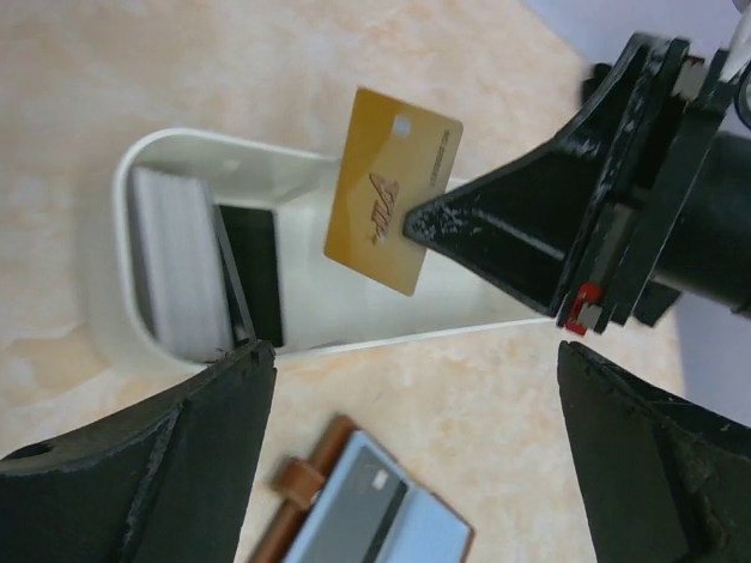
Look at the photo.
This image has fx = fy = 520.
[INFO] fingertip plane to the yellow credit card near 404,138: 11.1 centimeters.
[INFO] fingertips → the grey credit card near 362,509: 20.9 centimeters.
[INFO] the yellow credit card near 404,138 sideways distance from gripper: 0.5 centimeters to the left.
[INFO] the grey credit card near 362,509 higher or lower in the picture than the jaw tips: Lower.
